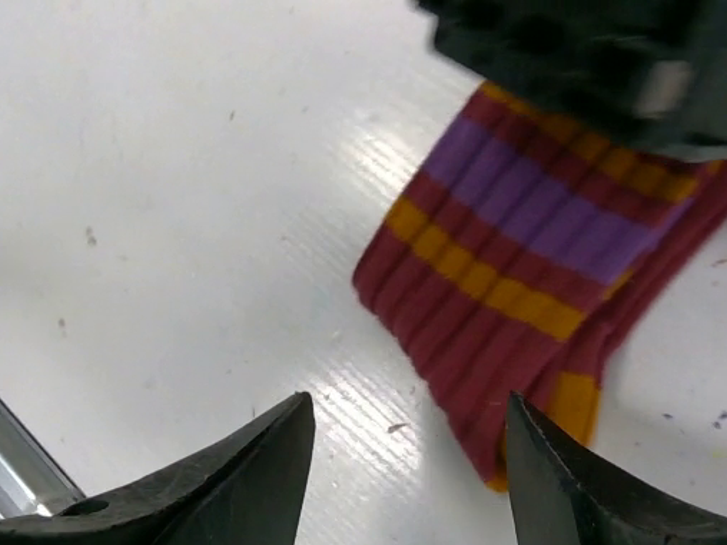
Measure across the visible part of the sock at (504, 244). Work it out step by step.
Physical size: about 8.6 cm
Edge pixels: (410, 182), (629, 327)
Size in the image = sqrt((629 - 410)^2 + (327 - 182)^2) = 263 px
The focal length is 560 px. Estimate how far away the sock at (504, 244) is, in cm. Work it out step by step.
Depth = focal length * physical size / size in the image = 560 * 8.6 / 263 = 18.3 cm
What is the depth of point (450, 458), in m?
0.200
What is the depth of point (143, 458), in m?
0.230
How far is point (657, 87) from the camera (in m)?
0.092
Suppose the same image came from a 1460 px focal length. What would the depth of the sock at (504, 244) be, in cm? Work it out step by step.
Depth = focal length * physical size / size in the image = 1460 * 8.6 / 263 = 47.7 cm
